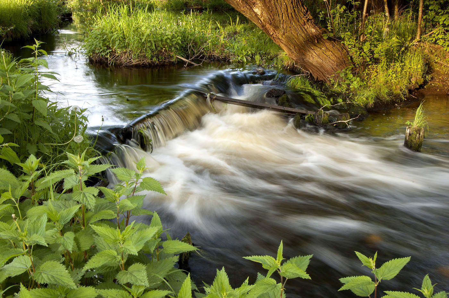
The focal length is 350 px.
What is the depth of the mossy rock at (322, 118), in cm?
646.1
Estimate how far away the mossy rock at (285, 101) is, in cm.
717.2
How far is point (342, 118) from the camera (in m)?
6.434
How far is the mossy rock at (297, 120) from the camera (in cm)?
646.1
